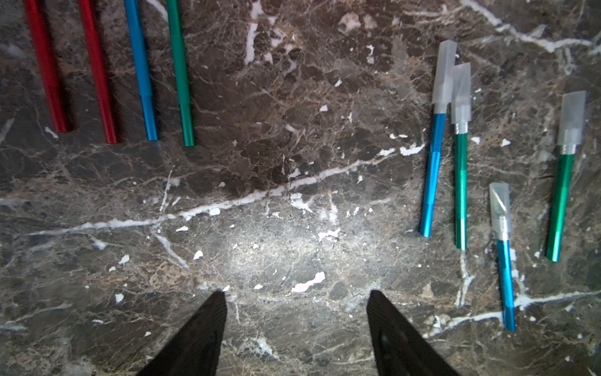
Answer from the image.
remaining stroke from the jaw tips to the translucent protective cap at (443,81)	11 cm.
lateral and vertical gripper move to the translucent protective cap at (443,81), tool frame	Right 11 cm, up 8 cm.
